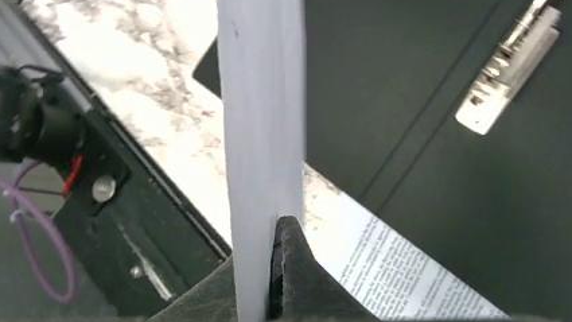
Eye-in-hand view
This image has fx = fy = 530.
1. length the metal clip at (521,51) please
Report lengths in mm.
approximately 109 millimeters
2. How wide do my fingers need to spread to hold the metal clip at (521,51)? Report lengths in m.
approximately 0.033 meters
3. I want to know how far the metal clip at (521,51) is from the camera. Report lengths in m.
approximately 0.414 meters
